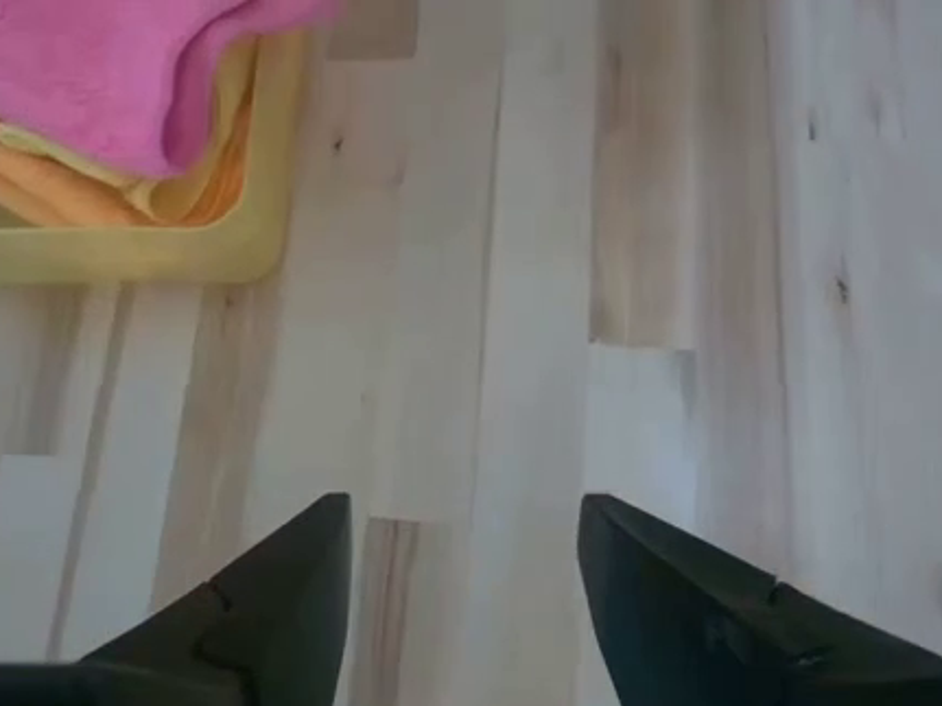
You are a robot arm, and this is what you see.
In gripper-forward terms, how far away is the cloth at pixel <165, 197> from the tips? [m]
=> 0.222 metres.
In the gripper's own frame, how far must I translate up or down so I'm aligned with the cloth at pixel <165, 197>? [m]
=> It's 0.029 metres up.
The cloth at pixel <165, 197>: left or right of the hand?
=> My answer: left.
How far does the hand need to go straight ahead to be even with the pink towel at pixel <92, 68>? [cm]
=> Roughly 20.2 centimetres ahead of the tips.
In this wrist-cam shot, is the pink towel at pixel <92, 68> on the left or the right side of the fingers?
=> Looks like left.
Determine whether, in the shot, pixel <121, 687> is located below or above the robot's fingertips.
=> In the shot, pixel <121, 687> is below the robot's fingertips.
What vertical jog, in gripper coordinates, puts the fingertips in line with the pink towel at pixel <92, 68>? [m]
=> Move the gripper 0.079 metres up.
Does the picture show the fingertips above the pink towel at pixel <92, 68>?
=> No.
